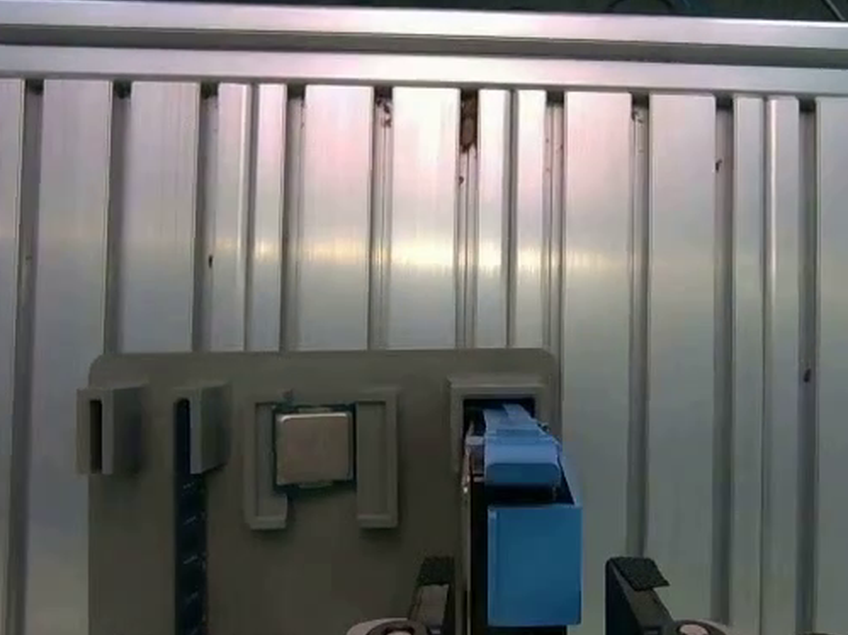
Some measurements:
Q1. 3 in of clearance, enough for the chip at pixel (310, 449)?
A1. yes

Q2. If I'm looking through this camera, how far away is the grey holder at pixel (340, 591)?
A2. about 11.6 in

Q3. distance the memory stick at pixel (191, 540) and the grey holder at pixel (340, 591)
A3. about 2.6 in

